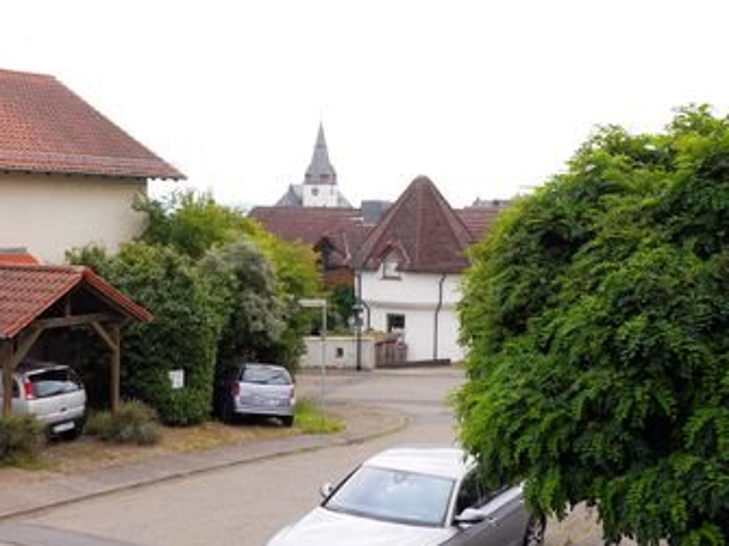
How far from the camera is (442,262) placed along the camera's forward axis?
45.3m

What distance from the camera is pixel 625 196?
293 inches

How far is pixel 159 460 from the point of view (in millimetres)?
18251

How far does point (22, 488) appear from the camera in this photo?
50.4 feet

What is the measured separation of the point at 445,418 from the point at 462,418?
1880cm

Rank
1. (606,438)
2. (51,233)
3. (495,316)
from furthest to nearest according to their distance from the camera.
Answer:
(51,233), (495,316), (606,438)

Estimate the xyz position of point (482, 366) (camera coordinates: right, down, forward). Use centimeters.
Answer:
(91, 72, 794)

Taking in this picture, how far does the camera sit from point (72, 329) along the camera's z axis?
21207mm

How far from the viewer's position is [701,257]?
690 cm

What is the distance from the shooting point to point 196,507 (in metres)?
14.9

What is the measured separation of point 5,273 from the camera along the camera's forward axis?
18.6 metres

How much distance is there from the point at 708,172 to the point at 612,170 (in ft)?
2.90

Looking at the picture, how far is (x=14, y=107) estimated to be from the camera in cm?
2594

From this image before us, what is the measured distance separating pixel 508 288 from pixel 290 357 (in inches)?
718

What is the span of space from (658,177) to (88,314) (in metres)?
13.9

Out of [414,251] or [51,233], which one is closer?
[51,233]

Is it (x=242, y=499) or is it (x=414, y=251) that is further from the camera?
(x=414, y=251)

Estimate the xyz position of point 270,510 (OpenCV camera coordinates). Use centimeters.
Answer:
(-135, 342, 1490)

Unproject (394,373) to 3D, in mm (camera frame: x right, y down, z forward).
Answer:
(1193, 3888, 39932)

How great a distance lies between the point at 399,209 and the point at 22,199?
1009 inches

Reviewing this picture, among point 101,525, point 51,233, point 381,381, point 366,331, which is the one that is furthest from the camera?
point 366,331

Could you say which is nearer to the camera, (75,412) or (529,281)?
(529,281)

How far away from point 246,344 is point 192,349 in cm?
300
